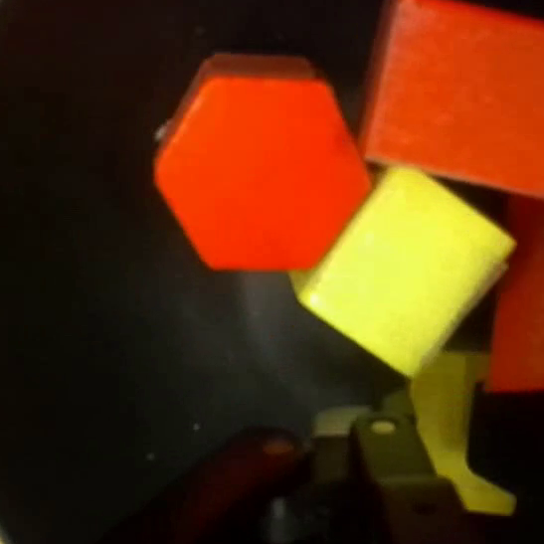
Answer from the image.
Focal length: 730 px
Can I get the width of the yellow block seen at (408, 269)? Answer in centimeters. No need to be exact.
It's about 3 cm across.
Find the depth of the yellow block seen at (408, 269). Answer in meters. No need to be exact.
Estimated at 0.14 m.
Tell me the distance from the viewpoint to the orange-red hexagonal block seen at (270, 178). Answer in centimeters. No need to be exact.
Approximately 13 cm.
